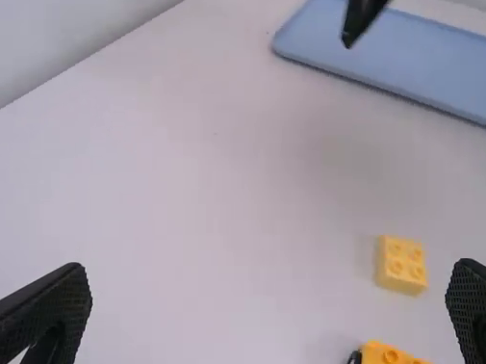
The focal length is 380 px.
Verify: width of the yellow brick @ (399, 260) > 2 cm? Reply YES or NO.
YES
